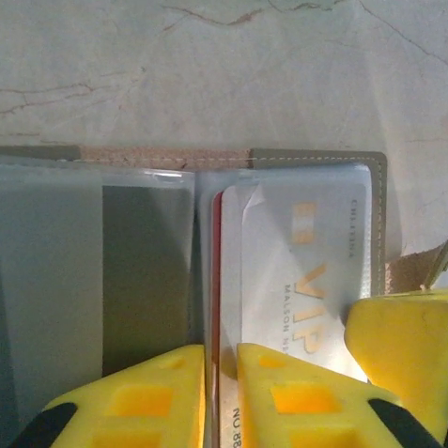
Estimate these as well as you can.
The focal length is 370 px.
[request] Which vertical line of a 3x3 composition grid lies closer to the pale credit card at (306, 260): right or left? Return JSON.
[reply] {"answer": "right"}
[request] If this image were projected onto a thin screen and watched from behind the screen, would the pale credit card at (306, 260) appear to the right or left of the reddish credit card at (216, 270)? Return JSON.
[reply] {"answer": "left"}
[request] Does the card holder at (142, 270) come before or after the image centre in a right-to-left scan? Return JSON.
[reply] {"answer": "after"}
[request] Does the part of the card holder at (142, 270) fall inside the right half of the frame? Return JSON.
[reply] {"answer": "no"}
